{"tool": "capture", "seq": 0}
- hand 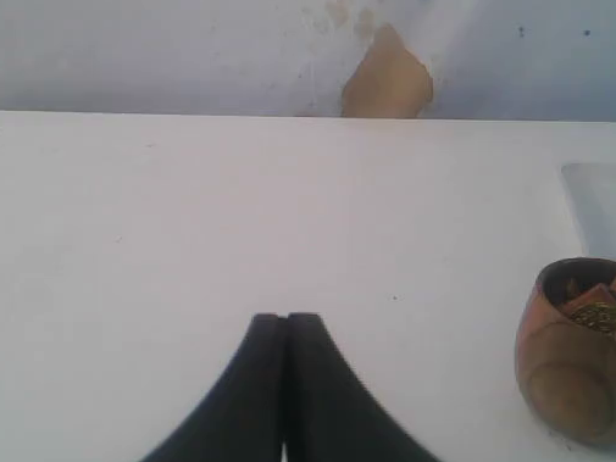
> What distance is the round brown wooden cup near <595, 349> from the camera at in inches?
Roughly 11.6 in from the viewpoint.
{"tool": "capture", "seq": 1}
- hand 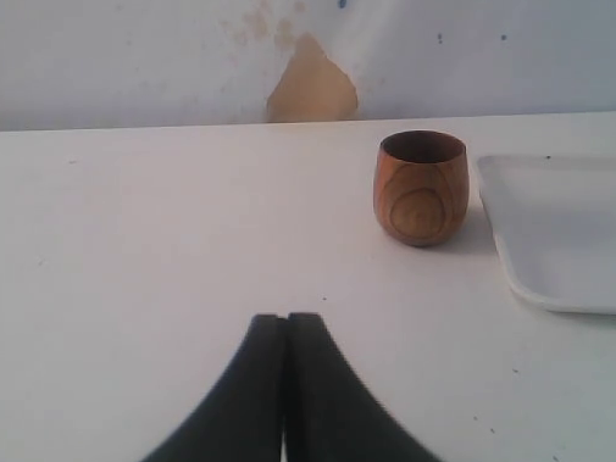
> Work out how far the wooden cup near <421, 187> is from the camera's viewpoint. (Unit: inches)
About 18.0 in from the camera.
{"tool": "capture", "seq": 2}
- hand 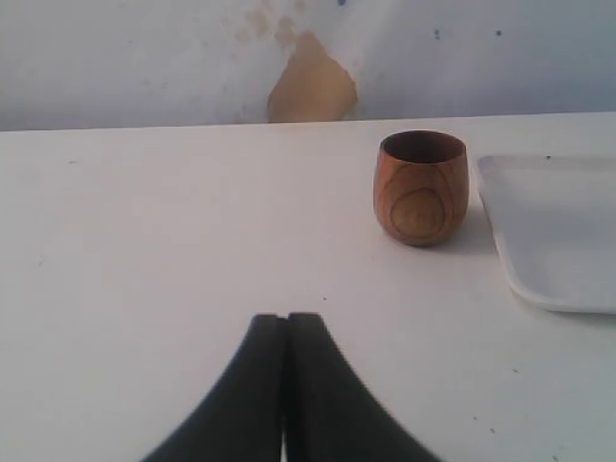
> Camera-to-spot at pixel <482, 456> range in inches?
About 12.6 in.
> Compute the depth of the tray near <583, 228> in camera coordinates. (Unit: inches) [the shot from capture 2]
Around 19.8 in.
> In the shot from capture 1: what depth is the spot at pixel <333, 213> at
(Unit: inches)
The camera is 21.2 in from the spot at pixel <333, 213>.
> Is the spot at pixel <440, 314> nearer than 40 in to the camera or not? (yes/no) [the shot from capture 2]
Yes
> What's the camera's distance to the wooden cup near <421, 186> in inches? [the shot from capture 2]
About 18.0 in from the camera.
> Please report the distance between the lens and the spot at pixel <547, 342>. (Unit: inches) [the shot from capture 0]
Its depth is about 12.2 in.
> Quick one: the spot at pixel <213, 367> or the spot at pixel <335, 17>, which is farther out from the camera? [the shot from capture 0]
Probably the spot at pixel <335, 17>.
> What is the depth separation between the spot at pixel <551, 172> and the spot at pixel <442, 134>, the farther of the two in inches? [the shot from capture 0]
The gap is 3.5 in.
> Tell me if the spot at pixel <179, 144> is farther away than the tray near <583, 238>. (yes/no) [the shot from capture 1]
Yes
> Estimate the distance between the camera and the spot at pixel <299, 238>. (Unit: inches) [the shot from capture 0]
I'd say 19.3 in.
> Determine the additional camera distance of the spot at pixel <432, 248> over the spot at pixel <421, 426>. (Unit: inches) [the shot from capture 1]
5.9 in.
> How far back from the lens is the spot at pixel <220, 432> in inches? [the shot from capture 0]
3.0 in.
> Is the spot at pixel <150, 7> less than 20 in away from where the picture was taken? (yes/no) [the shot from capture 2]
No
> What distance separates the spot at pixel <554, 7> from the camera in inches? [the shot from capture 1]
It's about 27.6 in away.
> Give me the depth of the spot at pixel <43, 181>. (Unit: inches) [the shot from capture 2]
The spot at pixel <43, 181> sits about 23.7 in away.
